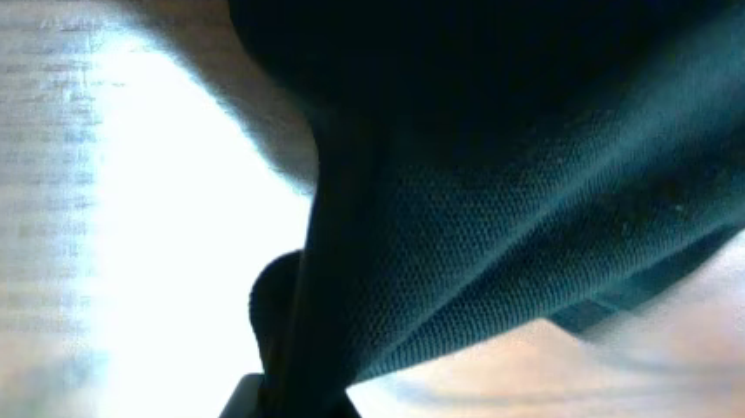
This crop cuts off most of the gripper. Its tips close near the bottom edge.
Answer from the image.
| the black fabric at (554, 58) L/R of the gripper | right |
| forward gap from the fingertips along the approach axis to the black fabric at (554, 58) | 39 mm |
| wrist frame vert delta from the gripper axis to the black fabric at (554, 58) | up by 49 mm |
